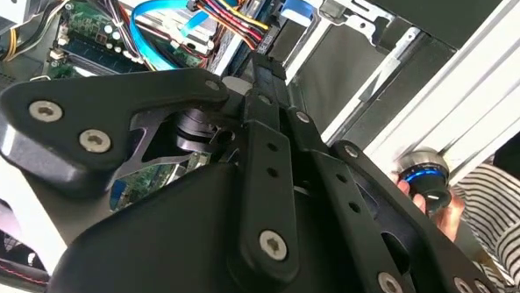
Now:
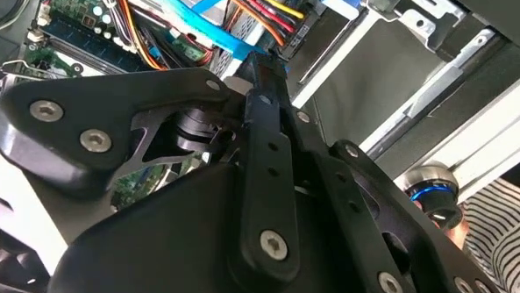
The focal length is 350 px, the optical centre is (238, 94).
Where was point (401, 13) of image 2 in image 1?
[348, 18]
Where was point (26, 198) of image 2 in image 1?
on the gripper
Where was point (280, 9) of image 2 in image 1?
[250, 22]
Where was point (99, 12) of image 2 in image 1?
[109, 30]
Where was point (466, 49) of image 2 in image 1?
[400, 43]
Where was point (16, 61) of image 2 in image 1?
[40, 77]
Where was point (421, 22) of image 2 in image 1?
[363, 24]
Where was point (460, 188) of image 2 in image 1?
[451, 171]
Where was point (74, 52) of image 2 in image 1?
[89, 66]
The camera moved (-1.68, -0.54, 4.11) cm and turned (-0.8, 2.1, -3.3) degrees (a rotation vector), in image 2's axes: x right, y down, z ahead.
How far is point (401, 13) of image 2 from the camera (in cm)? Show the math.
Same point in image 1: (348, 18)
Lens distortion: small
Corrected for the turn = (348, 18) rotated by (0.8, -2.1, 3.3) degrees = (339, 20)
Parallax in x = 339 − 401 = -62 px
Pixels from centre = 339 − 238 = 101 px
Depth = (focal length × move right − pixels from centre × move ahead) / parallax = (350 × (-1.68) − 101 × 4.11) / (-62) = (-588 − 415.11) / (-62) = -1003.11 / (-62) = 16.2 cm
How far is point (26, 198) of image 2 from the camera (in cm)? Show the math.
Same point in image 1: it moves with the camera, so can't triangulate
Depth ≈ 6.7 cm
